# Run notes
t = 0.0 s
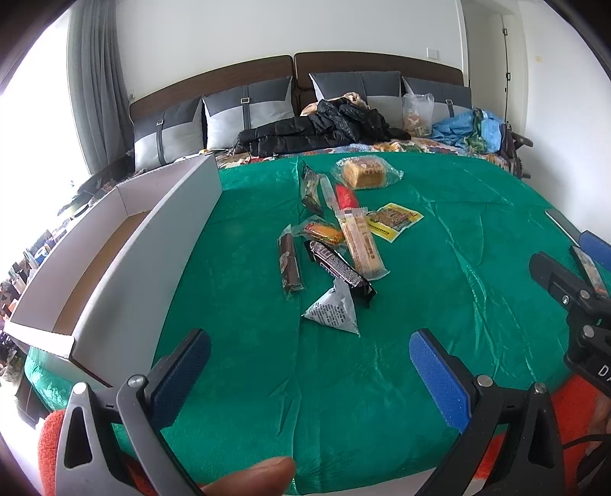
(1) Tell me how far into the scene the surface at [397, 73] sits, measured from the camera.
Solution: About 108.9 cm.
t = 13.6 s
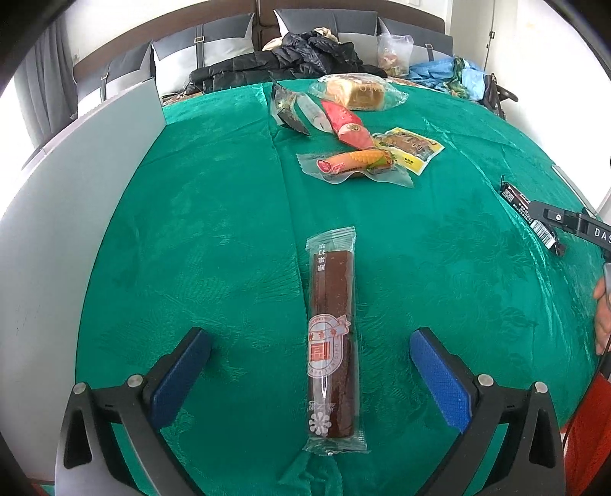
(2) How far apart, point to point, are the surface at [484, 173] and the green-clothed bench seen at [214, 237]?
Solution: About 29.4 cm.
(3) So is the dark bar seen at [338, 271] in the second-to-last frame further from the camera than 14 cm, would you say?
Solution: Yes.
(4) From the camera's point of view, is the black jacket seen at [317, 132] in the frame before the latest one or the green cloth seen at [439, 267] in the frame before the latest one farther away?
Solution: The black jacket.
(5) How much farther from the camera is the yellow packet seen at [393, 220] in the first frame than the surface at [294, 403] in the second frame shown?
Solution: 24.9 cm.
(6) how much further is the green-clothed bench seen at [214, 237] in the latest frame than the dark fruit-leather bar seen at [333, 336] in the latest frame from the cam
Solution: About 5.4 cm.
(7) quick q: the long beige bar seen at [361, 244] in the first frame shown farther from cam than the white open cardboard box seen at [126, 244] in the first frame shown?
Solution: Yes.
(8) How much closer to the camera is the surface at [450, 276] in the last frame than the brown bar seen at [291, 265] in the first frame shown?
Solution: 14.5 cm.
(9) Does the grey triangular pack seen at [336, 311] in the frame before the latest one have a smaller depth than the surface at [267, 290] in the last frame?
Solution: No.
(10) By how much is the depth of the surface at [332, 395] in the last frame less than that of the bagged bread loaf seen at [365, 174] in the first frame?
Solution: 34.1 cm.
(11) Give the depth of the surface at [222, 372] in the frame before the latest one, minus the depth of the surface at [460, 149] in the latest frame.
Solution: -4.6 cm.
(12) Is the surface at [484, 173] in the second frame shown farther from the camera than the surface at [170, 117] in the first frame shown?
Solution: No.
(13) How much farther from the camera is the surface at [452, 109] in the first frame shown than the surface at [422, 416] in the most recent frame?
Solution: 101.1 cm.
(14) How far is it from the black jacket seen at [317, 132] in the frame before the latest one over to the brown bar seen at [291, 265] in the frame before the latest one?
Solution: About 98.5 cm.
